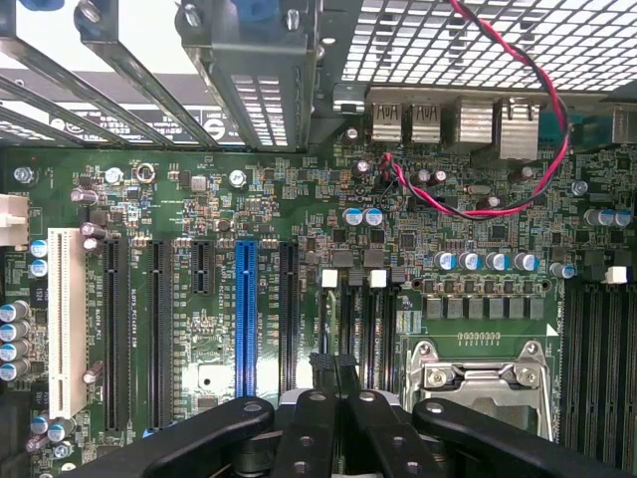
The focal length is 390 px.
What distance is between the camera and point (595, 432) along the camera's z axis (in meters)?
0.20

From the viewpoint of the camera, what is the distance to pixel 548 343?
200 millimetres

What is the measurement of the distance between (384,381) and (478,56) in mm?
148

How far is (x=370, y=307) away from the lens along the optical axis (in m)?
0.19

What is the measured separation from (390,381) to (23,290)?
0.18 m

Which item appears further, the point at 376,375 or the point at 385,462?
the point at 376,375

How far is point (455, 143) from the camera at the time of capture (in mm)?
173

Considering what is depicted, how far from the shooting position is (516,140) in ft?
0.55

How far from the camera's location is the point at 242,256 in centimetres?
18.4

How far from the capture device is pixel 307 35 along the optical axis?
0.08m

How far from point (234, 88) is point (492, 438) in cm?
10.7

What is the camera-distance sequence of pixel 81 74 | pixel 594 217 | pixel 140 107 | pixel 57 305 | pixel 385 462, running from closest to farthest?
pixel 385 462, pixel 81 74, pixel 140 107, pixel 57 305, pixel 594 217

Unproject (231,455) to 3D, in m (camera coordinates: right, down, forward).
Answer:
(-0.020, 0.050, 0.092)

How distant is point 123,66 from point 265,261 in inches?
4.44

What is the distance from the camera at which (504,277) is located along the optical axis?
198 mm

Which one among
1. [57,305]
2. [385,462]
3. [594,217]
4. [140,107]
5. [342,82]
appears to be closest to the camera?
[385,462]

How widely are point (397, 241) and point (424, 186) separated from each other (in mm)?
30

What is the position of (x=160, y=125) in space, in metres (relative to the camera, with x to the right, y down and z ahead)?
(-0.060, -0.045, 0.149)

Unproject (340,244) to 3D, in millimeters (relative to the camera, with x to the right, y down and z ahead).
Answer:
(11, 0, 194)

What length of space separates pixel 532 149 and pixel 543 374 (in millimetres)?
113

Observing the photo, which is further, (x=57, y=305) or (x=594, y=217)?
(x=594, y=217)

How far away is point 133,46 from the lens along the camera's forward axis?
0.279 ft

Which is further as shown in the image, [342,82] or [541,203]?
[541,203]
